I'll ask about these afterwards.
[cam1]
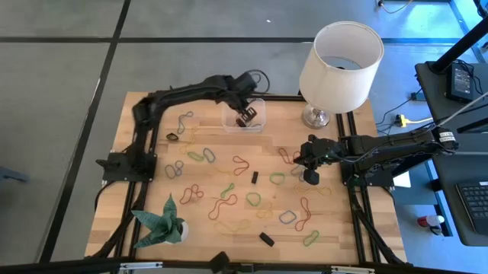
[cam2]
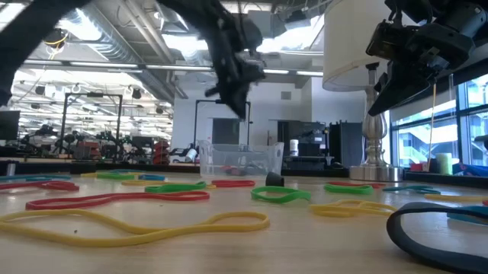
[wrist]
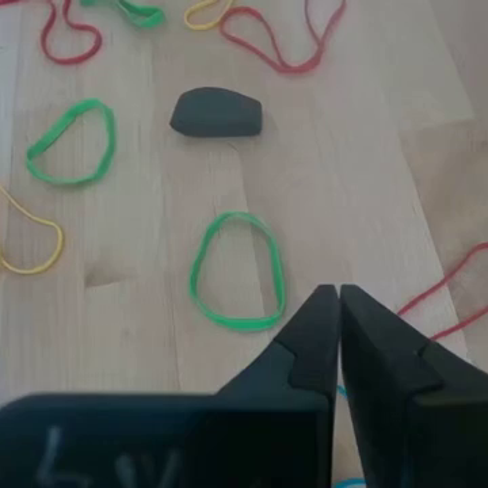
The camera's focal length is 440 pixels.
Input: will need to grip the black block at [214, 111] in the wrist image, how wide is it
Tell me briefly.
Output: Around 1.1 inches across.
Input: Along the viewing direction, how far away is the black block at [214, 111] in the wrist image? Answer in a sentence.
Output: I'd say 9.9 inches.
